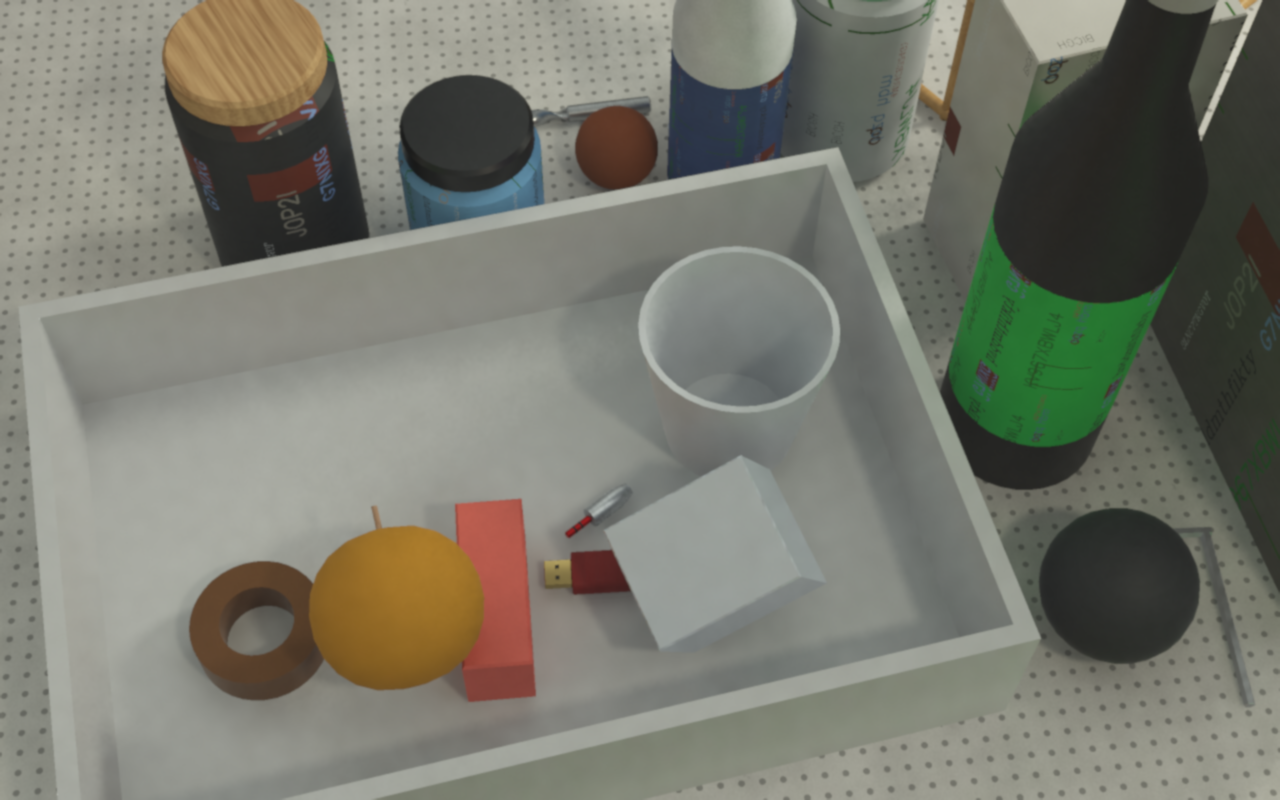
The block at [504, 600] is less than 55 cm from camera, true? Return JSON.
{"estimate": false}
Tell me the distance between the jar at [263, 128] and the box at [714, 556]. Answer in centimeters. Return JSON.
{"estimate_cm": 26.8}
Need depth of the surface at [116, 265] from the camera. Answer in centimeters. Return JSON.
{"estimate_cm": 86.3}
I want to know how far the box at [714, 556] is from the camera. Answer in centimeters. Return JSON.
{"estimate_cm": 70.0}
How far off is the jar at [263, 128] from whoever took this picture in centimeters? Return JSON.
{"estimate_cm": 74.3}
